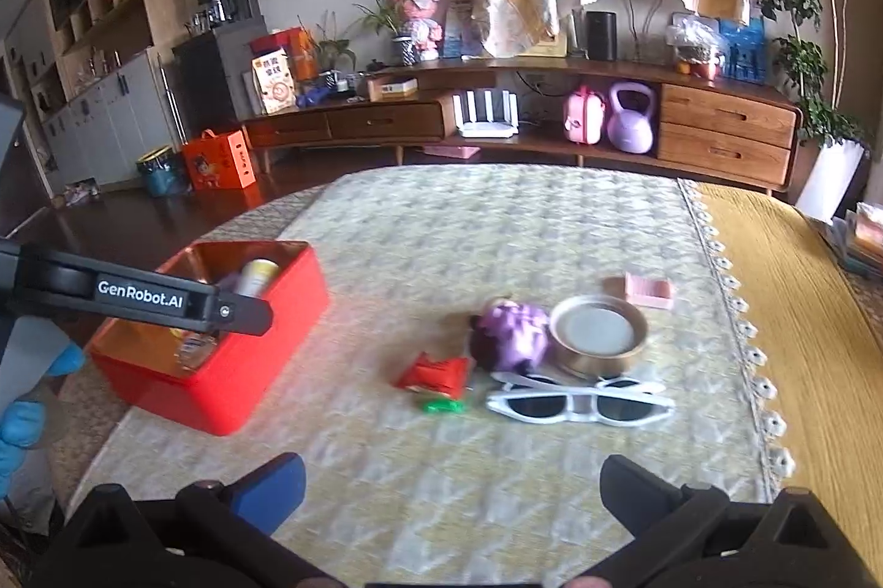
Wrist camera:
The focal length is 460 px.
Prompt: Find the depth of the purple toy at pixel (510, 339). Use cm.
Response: Approx. 30 centimetres.

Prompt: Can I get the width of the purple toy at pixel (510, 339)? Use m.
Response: Approx. 0.05 metres.

